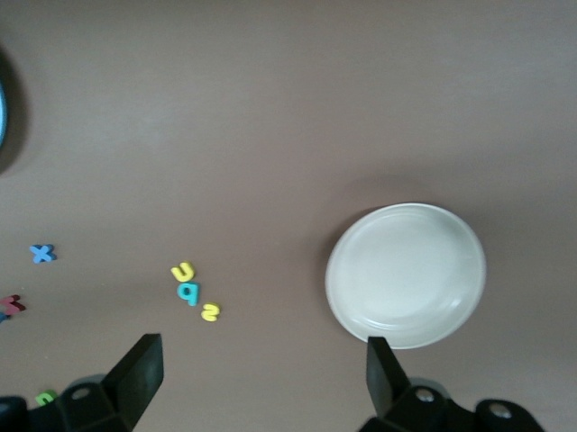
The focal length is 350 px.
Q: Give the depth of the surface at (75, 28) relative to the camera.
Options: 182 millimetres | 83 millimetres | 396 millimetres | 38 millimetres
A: 396 millimetres
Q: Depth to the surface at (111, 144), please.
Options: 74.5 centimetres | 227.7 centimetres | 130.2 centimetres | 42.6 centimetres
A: 42.6 centimetres
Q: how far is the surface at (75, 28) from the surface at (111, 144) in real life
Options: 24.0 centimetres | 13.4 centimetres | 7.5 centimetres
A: 13.4 centimetres
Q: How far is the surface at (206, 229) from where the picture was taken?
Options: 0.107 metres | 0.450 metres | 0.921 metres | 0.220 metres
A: 0.450 metres
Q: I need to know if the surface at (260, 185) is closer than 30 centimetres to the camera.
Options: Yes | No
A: No
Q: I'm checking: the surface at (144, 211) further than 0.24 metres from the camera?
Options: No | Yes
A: Yes
